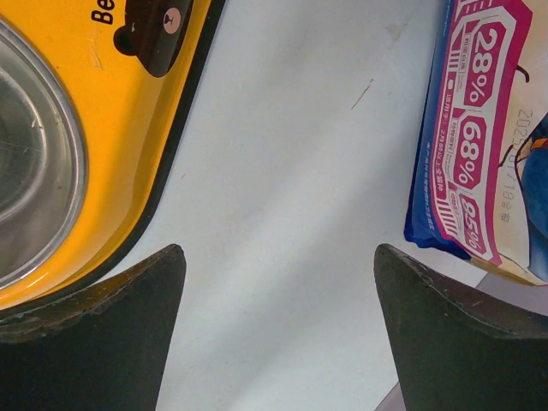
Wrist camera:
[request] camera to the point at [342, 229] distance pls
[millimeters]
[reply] 290 mm.
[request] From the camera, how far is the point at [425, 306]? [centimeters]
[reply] 9.5 cm.
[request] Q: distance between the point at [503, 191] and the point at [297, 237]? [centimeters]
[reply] 13.8 cm.
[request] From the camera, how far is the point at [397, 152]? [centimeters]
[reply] 28.3 cm.
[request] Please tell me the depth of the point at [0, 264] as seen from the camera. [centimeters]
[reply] 18.0 cm.
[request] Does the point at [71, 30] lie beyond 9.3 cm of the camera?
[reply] Yes.
